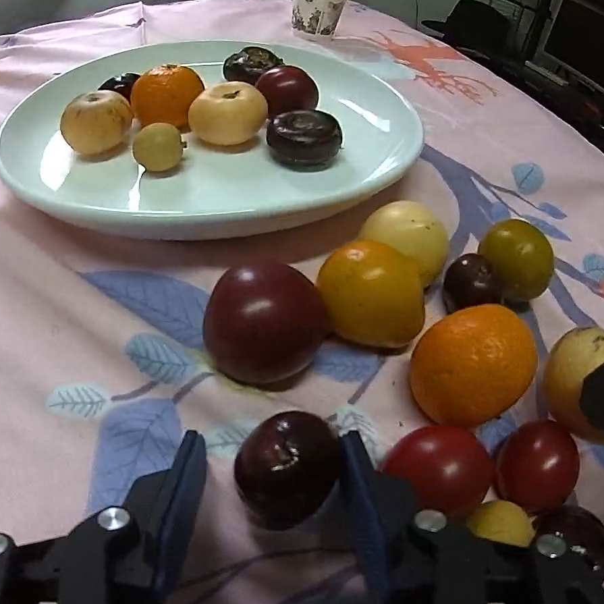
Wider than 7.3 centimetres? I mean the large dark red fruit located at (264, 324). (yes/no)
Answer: No
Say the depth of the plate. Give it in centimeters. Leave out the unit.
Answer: 20
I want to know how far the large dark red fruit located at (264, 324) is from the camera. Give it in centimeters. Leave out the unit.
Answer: 12
